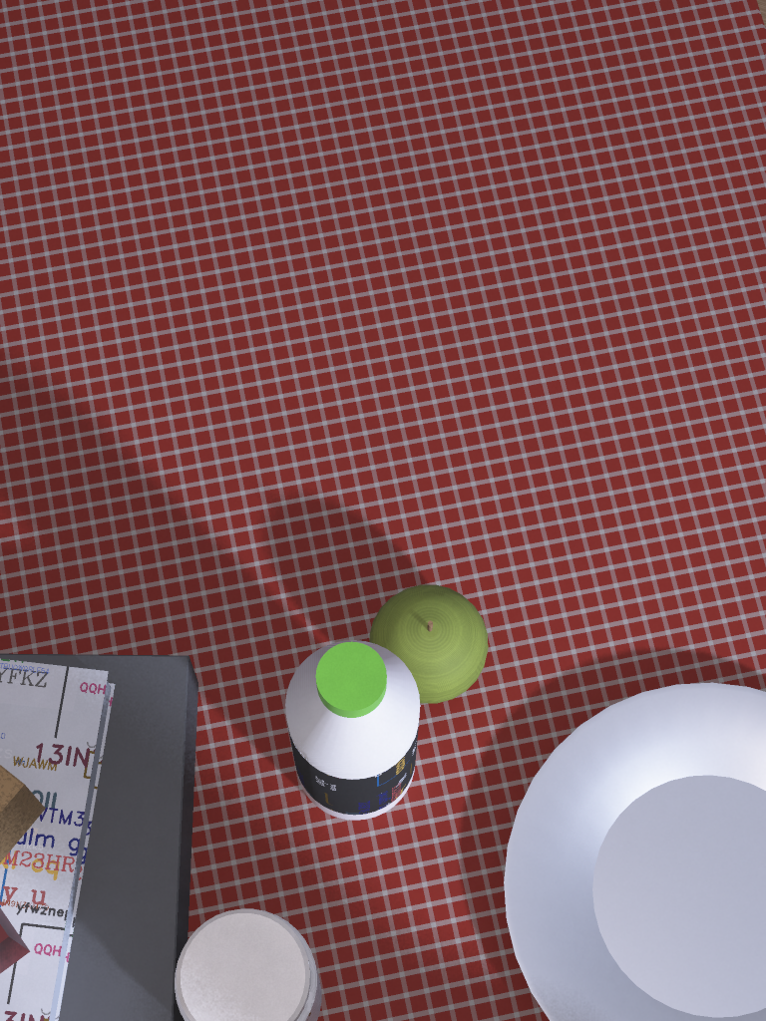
Of the bottle at (353, 728) and pixel (392, 27), the one nearer the lens is the bottle at (353, 728).
From the viewpoint of this photo, pixel (610, 711) is 971 millimeters away.
Pixel (273, 945) sits 850 millimeters from the camera.
Out of pixel (130, 1017) and pixel (341, 275), closest to the camera is pixel (130, 1017).
